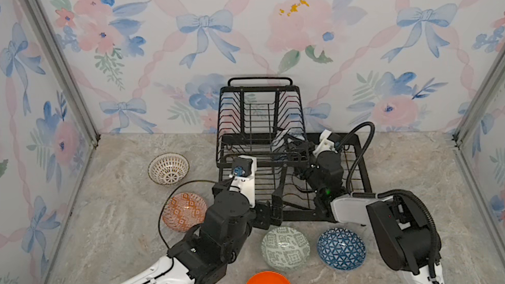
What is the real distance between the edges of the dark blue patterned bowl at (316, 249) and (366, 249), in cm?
12.0
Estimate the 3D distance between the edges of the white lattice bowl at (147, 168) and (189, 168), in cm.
11.7
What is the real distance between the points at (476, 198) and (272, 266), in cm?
63.4
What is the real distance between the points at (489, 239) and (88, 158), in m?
1.192
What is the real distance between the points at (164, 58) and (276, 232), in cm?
56.0
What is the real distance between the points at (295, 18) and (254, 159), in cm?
47.0
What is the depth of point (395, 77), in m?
1.104
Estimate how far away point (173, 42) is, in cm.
101.1
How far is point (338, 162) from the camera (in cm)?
88.9
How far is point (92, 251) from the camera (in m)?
0.977
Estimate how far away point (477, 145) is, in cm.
118.2
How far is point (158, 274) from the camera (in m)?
0.543
